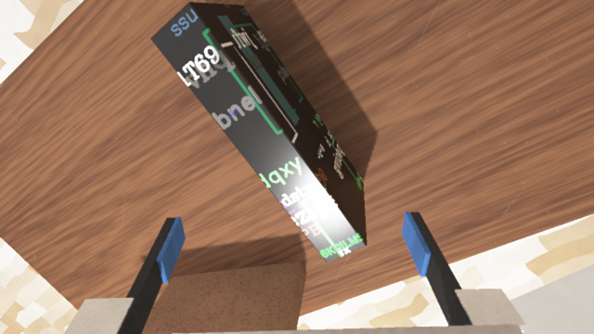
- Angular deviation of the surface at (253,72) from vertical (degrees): 0
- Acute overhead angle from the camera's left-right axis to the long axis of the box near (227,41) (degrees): 54
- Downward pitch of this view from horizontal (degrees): 64
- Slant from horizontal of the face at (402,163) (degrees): 0
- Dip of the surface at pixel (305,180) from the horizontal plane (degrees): 0
